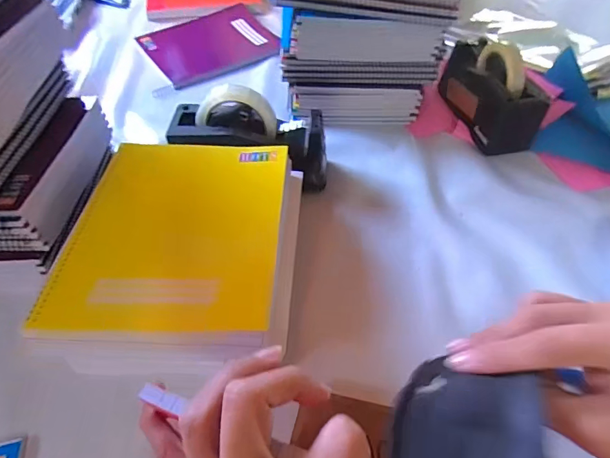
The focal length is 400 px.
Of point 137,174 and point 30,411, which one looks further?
point 137,174

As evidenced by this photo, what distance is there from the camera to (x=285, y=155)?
48.8cm

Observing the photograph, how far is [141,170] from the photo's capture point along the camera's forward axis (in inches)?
17.64

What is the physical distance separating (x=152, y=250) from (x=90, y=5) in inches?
31.79

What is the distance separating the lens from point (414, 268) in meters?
0.483

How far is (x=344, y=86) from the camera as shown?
656 millimetres

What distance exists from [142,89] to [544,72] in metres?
0.704

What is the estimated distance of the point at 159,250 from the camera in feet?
1.344

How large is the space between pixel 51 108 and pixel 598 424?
1.877ft

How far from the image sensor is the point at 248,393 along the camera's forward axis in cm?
15.3

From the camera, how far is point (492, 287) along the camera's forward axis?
452 millimetres

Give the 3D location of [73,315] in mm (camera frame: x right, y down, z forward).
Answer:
(-200, 76, 359)

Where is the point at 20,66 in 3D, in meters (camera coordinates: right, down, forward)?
(-0.263, -0.149, 0.402)

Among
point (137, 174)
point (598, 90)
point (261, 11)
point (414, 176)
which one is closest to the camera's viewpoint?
point (137, 174)

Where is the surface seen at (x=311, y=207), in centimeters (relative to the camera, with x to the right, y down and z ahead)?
(1.0, -2.8, 54.6)

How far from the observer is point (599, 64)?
0.719 meters

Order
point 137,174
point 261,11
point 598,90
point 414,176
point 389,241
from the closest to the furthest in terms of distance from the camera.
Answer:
point 137,174
point 389,241
point 414,176
point 598,90
point 261,11

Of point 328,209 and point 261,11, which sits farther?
point 261,11

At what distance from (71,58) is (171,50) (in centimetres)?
18.9

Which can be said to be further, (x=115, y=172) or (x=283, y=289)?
(x=115, y=172)

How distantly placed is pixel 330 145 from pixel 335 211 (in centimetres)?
13.3

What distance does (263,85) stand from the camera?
74.7 centimetres

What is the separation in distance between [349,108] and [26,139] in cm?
44.0
